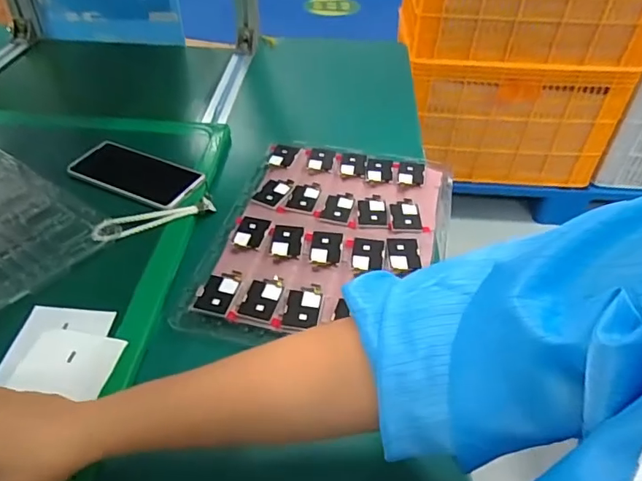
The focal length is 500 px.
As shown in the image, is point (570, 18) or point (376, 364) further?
point (570, 18)

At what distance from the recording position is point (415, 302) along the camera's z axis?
0.978ft

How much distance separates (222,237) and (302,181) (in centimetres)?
13.3

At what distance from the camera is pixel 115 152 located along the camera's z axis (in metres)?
0.635

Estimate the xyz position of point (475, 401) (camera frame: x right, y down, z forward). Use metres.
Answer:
(0.084, 0.087, 0.275)

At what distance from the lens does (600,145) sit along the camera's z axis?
152.0 cm

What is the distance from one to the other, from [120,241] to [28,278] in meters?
0.098

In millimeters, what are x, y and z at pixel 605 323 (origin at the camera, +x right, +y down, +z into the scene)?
(119, 35, 213)

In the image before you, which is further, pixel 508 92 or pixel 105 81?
pixel 508 92

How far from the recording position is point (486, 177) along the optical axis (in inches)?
62.72

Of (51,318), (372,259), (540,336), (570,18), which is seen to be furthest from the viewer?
(570,18)

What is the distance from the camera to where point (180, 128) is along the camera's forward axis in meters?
0.710

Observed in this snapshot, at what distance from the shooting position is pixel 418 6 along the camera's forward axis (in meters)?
1.355

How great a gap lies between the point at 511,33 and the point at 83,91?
3.547 ft

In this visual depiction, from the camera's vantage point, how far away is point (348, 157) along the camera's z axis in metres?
0.686

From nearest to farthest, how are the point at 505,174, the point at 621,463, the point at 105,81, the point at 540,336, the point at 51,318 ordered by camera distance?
the point at 621,463, the point at 540,336, the point at 51,318, the point at 105,81, the point at 505,174

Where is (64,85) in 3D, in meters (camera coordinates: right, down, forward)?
(-0.543, -0.328, 1.052)

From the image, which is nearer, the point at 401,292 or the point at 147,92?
the point at 401,292

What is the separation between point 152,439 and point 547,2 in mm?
1409

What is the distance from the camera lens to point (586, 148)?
5.024 ft

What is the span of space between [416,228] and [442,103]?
0.958 meters

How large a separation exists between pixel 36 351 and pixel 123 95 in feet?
2.736

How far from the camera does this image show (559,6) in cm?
130.6
